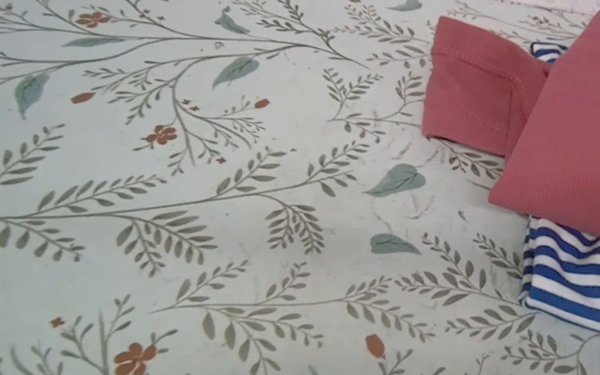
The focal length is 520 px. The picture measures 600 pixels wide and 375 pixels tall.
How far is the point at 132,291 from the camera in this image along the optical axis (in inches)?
9.19

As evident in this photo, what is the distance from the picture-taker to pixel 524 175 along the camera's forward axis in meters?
0.20

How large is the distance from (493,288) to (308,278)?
0.08 m

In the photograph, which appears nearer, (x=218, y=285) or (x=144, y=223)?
(x=218, y=285)

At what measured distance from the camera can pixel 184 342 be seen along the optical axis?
21.7 centimetres

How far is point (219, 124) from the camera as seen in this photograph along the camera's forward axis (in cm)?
29.7

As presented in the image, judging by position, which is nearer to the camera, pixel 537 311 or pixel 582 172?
pixel 582 172

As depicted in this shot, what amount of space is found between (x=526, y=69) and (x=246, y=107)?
0.501ft

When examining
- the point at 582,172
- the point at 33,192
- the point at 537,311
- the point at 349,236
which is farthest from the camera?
the point at 33,192

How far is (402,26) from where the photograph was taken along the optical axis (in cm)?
36.0

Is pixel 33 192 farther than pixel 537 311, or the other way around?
pixel 33 192

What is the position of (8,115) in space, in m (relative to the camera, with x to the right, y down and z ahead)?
(-0.129, -0.031, 0.305)

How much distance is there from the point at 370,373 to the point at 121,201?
0.13 meters

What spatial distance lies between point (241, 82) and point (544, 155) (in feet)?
0.59

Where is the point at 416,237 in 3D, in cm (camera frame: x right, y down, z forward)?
(5.5, 2.2, 24.1)

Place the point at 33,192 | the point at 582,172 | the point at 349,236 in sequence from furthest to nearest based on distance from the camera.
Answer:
1. the point at 33,192
2. the point at 349,236
3. the point at 582,172

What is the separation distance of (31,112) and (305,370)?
0.617 feet

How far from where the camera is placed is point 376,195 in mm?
260

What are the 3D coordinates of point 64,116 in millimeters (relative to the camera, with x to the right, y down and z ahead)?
(-106, -31, 304)

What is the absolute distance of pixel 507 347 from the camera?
7.87 inches

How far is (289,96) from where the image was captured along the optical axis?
1.023 feet

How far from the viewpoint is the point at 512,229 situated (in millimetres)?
241

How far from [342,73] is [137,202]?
0.436 ft
